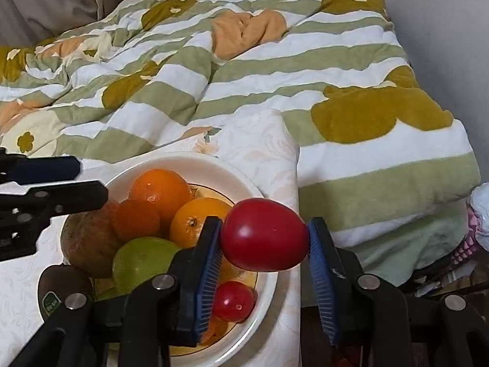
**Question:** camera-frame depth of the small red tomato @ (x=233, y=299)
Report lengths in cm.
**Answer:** 18.1 cm.

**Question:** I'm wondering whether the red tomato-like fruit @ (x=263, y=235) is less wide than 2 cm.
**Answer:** No.

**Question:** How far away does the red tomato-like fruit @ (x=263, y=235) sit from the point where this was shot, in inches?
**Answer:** 4.2 in.

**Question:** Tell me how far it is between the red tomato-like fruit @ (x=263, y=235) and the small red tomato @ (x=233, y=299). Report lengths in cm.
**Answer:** 10.4 cm.

